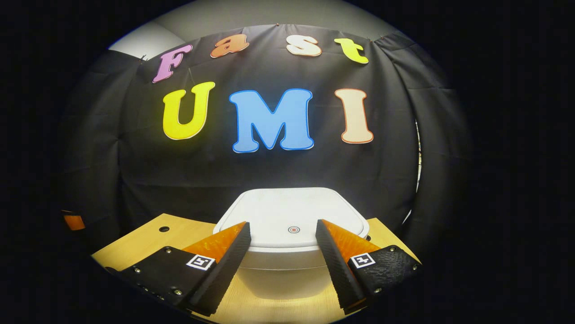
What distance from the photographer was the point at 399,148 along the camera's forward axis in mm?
554

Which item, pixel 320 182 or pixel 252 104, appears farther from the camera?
pixel 320 182

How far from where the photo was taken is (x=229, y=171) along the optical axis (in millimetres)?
575

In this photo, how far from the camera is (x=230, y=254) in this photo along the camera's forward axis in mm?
82

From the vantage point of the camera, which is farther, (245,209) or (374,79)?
(374,79)

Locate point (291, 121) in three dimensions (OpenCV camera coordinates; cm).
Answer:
(2.4, -20.3, 55.0)

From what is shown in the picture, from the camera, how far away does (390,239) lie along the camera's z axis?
1.279ft

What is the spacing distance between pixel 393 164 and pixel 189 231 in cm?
101.8

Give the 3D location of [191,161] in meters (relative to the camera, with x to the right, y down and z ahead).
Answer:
(-0.423, -0.020, 0.543)

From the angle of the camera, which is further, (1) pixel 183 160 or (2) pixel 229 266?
(1) pixel 183 160

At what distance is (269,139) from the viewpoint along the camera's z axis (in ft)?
1.842

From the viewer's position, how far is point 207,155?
21.64 inches

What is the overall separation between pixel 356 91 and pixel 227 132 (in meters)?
0.629

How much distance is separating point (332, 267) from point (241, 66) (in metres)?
0.775

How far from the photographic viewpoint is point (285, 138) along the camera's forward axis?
1.851 feet

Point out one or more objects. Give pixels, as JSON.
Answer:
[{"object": "white garbage bin", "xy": [283, 274]}]

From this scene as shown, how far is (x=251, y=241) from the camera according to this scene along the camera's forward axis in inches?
5.47

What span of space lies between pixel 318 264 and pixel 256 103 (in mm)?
603
